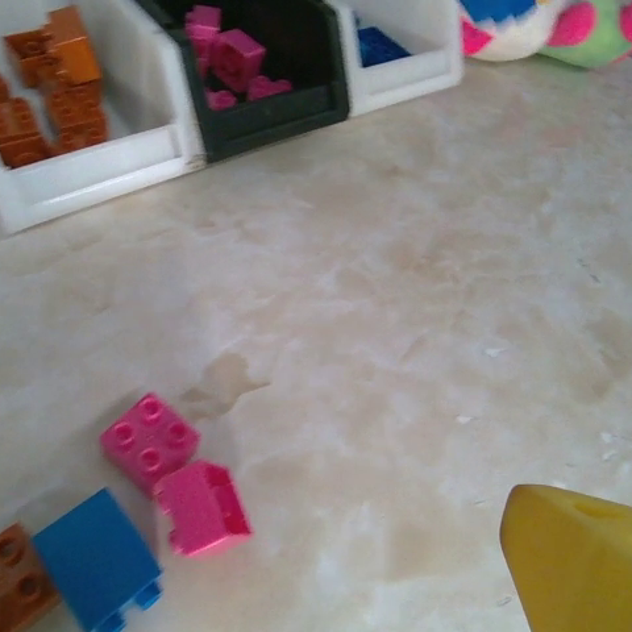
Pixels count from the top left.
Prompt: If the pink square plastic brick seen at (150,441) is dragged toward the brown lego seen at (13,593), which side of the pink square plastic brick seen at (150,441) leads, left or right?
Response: Left.

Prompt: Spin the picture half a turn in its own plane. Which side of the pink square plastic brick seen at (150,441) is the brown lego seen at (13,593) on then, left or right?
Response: Right.

